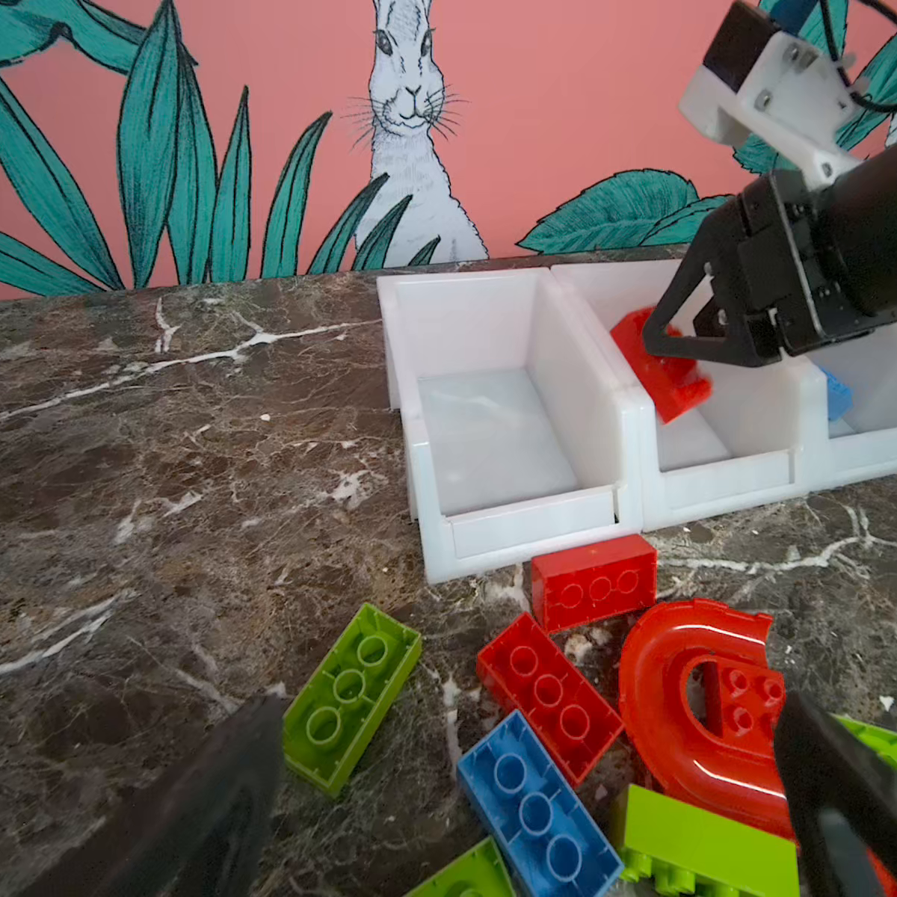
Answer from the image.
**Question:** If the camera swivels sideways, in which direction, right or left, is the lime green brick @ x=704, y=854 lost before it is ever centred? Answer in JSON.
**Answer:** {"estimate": "left"}

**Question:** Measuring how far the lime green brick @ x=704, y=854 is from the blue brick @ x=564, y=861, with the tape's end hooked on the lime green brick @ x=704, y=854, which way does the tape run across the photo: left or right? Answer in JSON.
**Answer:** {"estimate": "left"}

